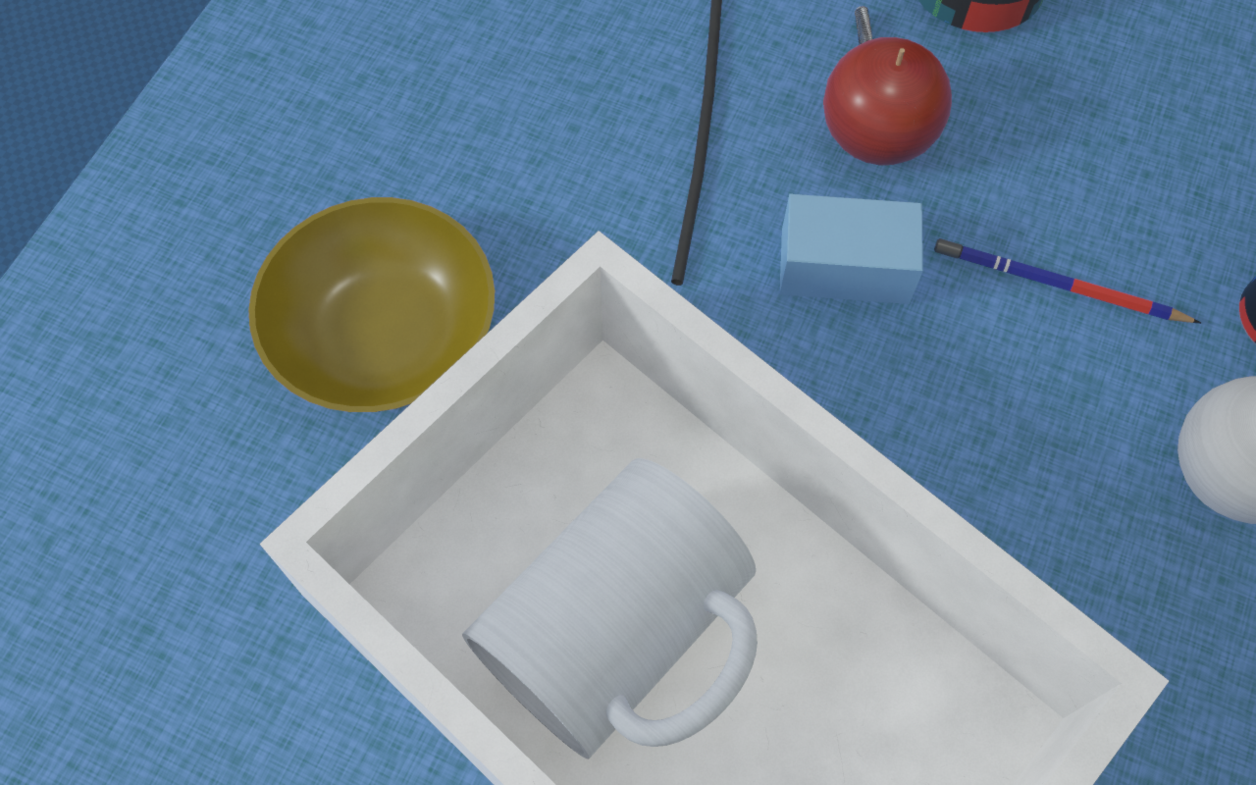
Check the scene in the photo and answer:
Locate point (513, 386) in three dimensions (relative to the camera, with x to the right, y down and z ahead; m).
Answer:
(-0.052, -0.003, 0.581)

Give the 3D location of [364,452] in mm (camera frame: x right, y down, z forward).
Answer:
(-109, 25, 531)

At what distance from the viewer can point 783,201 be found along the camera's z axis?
67.1 cm

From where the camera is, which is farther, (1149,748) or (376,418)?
(376,418)

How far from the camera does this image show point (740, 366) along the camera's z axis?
548 millimetres

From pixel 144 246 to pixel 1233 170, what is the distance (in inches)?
22.61

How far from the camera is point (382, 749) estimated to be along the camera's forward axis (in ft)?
1.82

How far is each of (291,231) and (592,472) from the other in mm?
190

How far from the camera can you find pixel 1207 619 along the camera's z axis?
578 mm

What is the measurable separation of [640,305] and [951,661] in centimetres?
21.0

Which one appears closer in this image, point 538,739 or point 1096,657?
point 1096,657

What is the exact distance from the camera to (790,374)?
2.064 feet

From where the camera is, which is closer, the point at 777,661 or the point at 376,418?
the point at 777,661

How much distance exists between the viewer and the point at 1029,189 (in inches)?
26.56

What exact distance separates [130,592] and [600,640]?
23.2 cm

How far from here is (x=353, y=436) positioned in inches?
24.22

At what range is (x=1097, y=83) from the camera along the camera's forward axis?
704mm

